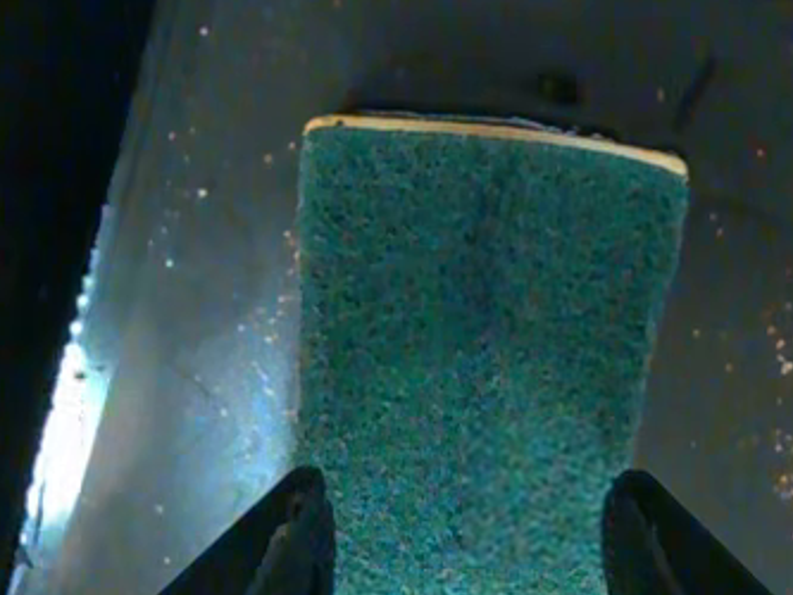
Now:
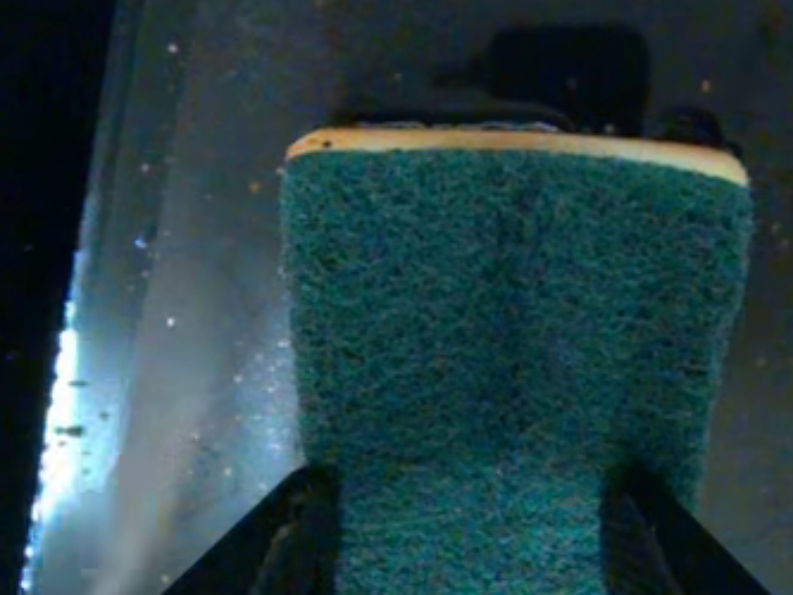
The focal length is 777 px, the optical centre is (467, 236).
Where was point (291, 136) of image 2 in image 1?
[304, 116]
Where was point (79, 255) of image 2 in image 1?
[106, 210]
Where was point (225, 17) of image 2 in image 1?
[252, 9]
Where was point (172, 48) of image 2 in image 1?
[203, 32]
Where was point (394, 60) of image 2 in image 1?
[398, 56]
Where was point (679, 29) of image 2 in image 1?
[640, 46]
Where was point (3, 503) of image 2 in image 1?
[20, 430]
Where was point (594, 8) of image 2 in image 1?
[570, 23]
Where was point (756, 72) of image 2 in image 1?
[701, 86]
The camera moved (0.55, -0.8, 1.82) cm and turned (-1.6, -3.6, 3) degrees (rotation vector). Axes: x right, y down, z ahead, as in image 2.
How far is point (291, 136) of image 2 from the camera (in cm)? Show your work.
In image 1: (304, 116)
Lens distortion: small
Corrected for the turn = (304, 116) rotated by (1.6, 3.6, -3) degrees = (347, 103)
Parallax in x = 347 − 291 = 56 px
Pixels from centre = 347 − 467 = -120 px
Depth = (focal length × move right − pixels from centre × move ahead) / parallax = (777 × 0.55 − (-120) × 1.82) / 56 = (427.35 − (-218.4)) / 56 = 645.75 / 56 = 11.5 cm
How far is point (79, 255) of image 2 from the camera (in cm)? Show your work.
In image 1: (106, 210)
Lens distortion: small
Corrected for the turn = (106, 210) rotated by (1.6, 3.6, -3) degrees = (162, 206)
Parallax in x = 162 − 79 = 83 px
Pixels from centre = 162 − 467 = -305 px
Depth = (focal length × move right − pixels from centre × move ahead) / parallax = (777 × 0.55 − (-305) × 1.82) / 83 = (427.35 − (-555.1)) / 83 = 982.45 / 83 = 11.8 cm
